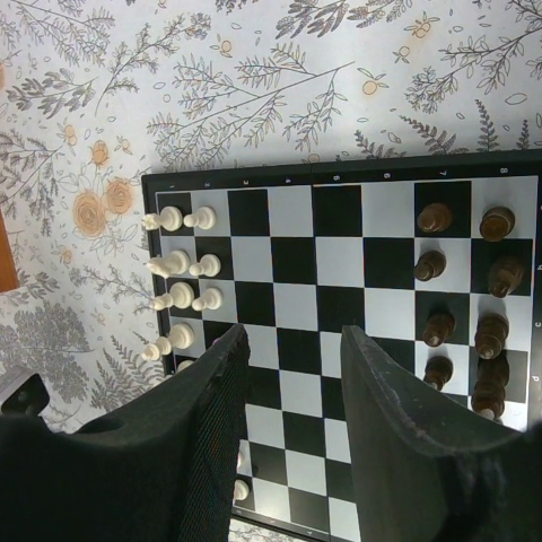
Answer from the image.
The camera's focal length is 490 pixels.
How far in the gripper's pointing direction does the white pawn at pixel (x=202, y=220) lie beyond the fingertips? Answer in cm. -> 16.1 cm
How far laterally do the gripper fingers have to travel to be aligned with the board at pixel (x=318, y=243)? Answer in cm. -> right by 1.4 cm
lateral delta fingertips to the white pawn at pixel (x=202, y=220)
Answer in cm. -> left by 6.5 cm
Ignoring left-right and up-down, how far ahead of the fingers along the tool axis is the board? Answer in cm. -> 13.5 cm
